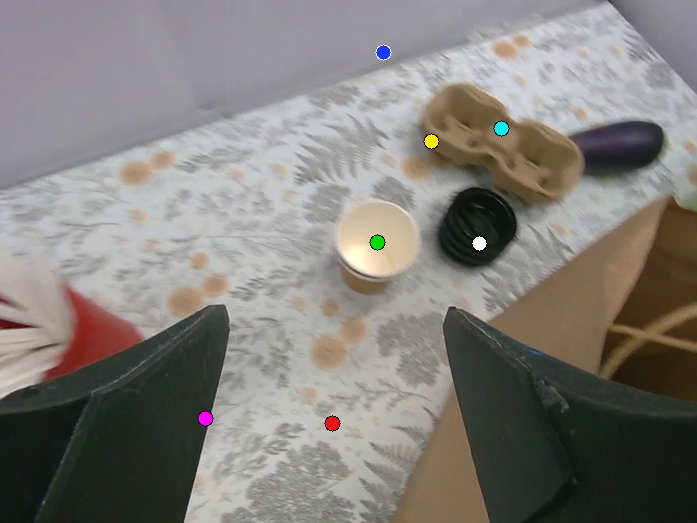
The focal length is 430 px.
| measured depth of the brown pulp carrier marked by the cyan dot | 56.8 cm. |
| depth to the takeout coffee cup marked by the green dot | 49.5 cm. |
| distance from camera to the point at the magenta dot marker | 12.9 cm. |
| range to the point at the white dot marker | 50.7 cm. |
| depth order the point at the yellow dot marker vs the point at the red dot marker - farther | The point at the yellow dot marker. |
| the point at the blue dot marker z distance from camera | 67.5 cm. |
